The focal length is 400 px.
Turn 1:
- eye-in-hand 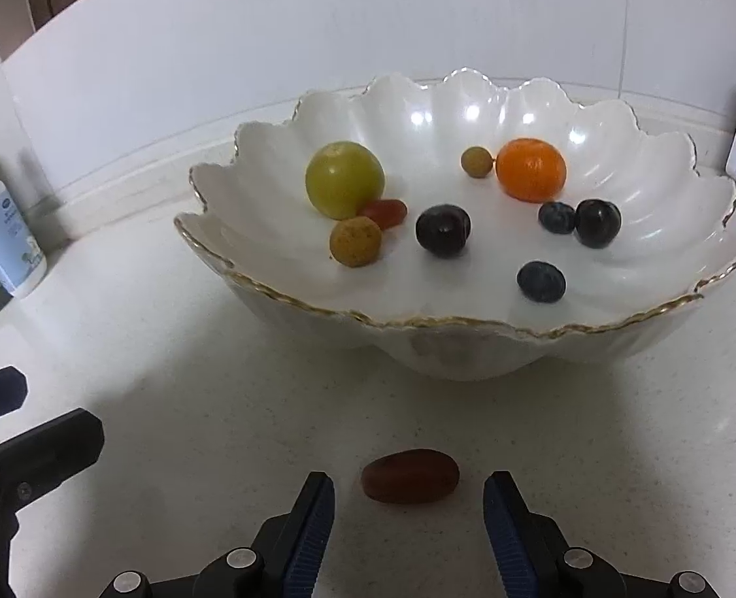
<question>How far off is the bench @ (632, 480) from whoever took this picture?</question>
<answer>Around 11.2 cm.</answer>
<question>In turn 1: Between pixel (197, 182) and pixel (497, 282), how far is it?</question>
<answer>roughly 15.9 cm</answer>
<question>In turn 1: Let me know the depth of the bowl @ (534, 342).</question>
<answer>Its depth is about 9.4 cm.</answer>
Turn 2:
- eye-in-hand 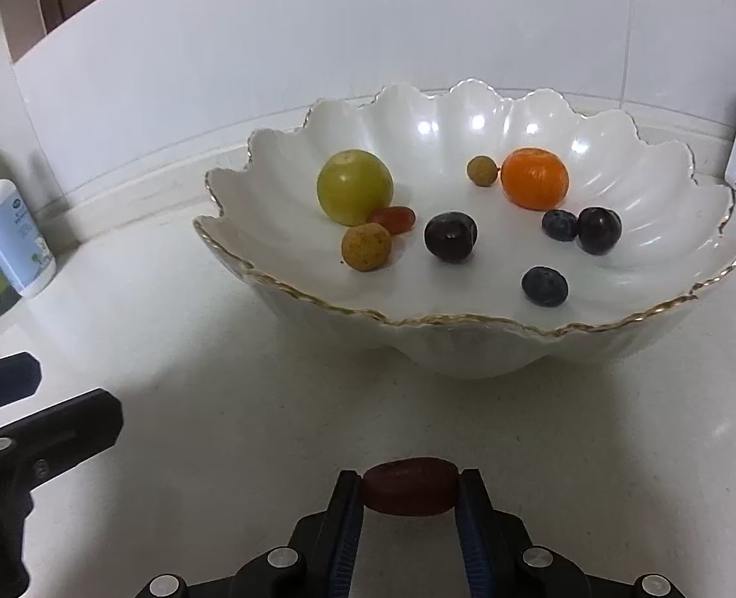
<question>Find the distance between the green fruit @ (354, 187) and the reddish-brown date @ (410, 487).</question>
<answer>My estimate is 17.4 cm.</answer>
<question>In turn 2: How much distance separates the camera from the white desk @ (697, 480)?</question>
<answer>The camera is 10.8 cm from the white desk @ (697, 480).</answer>
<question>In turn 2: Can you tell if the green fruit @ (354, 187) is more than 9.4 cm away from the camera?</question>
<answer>Yes.</answer>
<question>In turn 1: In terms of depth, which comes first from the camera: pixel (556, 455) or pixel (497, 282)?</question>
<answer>Pixel (556, 455), it seems.</answer>
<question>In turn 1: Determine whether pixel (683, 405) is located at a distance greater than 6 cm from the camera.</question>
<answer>Yes.</answer>
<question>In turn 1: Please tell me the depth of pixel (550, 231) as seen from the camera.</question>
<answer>It's roughly 20.9 cm from the lens.</answer>
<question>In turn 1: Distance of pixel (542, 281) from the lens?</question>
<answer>I'd estimate 16.7 cm.</answer>
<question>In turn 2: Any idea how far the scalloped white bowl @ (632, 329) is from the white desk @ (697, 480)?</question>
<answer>I get 8.3 cm.</answer>
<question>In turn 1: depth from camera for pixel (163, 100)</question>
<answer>That's 30.2 cm.</answer>
